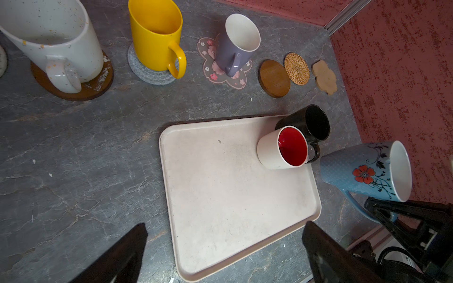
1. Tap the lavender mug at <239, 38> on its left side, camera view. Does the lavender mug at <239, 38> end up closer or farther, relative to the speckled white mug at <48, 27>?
Farther
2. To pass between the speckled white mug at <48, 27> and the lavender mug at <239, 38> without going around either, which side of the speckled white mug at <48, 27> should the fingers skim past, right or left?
Right
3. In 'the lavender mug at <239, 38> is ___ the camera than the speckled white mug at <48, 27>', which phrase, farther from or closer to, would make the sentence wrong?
Closer to
